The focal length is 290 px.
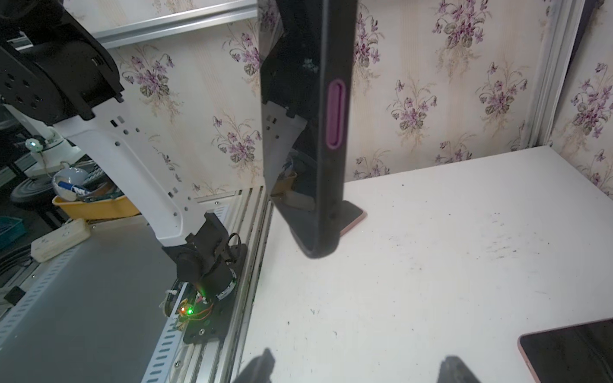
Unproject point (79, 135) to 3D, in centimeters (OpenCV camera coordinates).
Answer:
(-25.5, -5.9, 38.3)

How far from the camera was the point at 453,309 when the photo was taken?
1.362 feet

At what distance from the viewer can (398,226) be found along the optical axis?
1.899 feet

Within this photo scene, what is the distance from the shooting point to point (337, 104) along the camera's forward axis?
81 millimetres

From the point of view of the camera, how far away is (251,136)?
2.503ft

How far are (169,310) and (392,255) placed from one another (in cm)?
42.0

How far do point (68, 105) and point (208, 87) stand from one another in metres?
0.38

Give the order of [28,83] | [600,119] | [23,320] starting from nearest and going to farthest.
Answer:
[28,83] < [600,119] < [23,320]

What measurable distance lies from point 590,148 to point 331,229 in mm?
766

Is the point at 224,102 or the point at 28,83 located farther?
the point at 224,102

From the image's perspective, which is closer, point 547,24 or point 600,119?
point 600,119

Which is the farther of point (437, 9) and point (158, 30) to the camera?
point (158, 30)

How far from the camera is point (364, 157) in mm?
776

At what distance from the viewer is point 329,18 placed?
0.07m

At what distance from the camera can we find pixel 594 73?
543mm

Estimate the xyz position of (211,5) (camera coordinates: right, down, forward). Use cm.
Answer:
(-17.6, -33.8, 61.7)

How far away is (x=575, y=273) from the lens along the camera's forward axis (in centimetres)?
39.8

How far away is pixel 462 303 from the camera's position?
41.7 cm

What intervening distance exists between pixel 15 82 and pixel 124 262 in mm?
477

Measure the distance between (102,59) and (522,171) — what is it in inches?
30.33

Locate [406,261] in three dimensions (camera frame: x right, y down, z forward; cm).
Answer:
(18.5, 12.0, 50.8)

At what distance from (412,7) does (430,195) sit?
0.37 m

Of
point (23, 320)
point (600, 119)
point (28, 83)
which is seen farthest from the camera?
point (23, 320)
